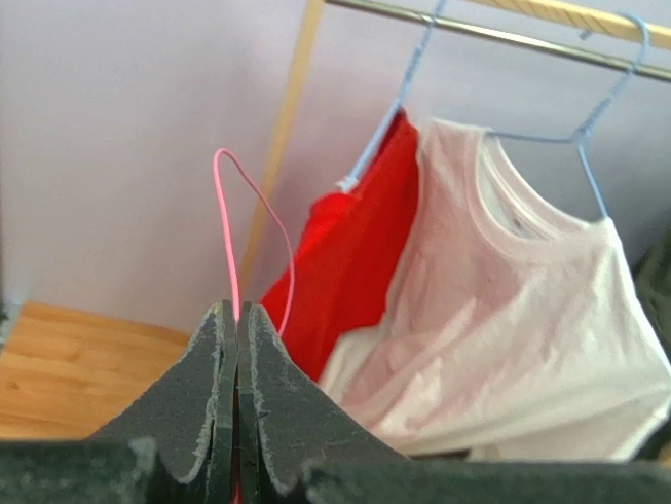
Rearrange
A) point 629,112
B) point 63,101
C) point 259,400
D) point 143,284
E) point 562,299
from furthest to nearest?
1. point 143,284
2. point 629,112
3. point 63,101
4. point 562,299
5. point 259,400

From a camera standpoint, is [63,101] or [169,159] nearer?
[63,101]

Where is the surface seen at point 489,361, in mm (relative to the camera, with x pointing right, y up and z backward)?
(136, -99, -630)

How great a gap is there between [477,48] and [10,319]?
710mm

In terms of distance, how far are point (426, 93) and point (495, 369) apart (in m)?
0.317

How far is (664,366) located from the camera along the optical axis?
1.655 ft

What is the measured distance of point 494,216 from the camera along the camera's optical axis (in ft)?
2.186

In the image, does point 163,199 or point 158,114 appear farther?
point 163,199

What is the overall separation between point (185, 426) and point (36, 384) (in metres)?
0.838

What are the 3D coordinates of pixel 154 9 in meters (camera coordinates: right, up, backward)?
(-0.188, 0.252, -0.670)

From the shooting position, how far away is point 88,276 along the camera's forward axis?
89.0cm

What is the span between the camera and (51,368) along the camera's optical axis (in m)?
0.843

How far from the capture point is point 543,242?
0.610 metres

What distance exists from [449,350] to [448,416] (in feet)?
0.217

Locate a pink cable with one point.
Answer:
(226, 228)

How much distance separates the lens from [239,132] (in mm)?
767

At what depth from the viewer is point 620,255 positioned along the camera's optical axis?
546 mm

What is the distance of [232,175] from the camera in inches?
31.49
